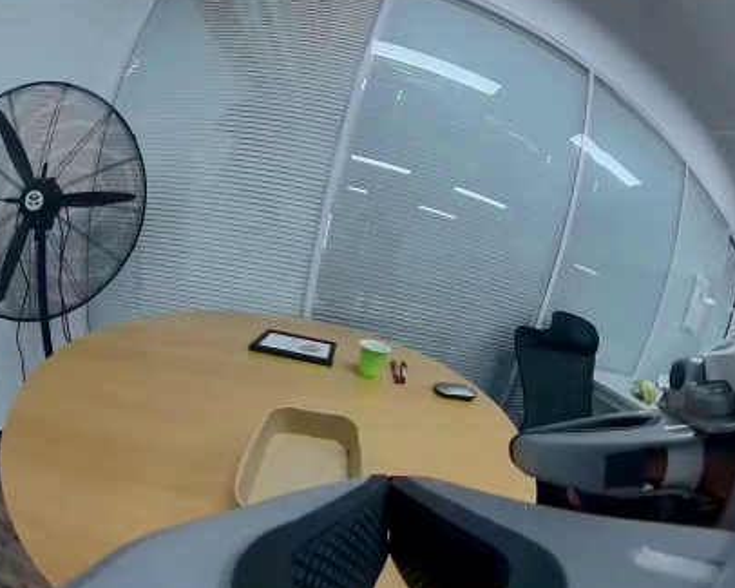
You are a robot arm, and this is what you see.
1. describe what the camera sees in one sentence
A wrist or gripper camera view of a round wooden table with a tray, a cup, a black-framed item, a computer mouse and some small dark red objects, with a large fan, an office chair and glass partitions with blinds around it.
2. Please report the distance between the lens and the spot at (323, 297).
About 111.6 cm
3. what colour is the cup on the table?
bright green, white inside
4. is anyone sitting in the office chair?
No, the chair is empty.
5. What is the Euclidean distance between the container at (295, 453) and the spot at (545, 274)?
About 135.0 cm
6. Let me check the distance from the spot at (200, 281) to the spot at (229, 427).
About 90.1 cm
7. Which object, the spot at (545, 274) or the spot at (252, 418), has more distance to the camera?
The spot at (545, 274)
